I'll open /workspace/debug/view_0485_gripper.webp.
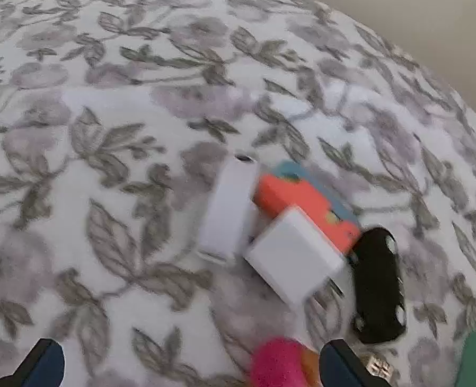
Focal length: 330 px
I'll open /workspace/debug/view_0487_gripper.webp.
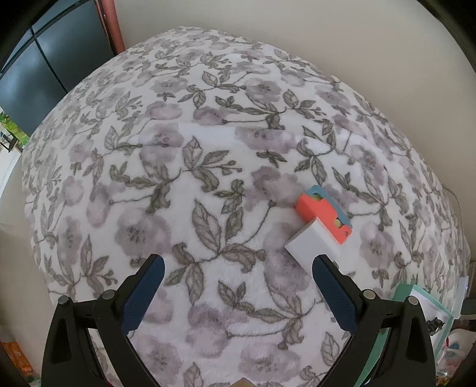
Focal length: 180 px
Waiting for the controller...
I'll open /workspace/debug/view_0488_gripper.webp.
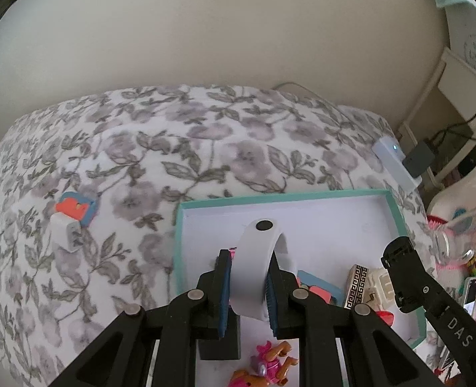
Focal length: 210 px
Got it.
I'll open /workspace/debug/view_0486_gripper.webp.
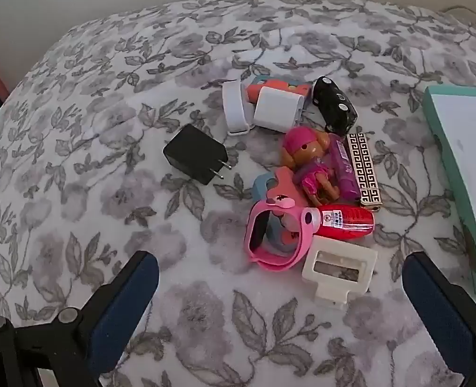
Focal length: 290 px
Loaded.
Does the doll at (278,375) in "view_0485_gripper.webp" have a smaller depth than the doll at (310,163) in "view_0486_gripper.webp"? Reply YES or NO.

YES.

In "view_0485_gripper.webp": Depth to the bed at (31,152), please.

Approx. 214 millimeters.

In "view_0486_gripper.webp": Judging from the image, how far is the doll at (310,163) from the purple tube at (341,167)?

Approx. 29 millimeters.

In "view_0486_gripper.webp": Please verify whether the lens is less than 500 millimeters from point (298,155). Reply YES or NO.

YES.

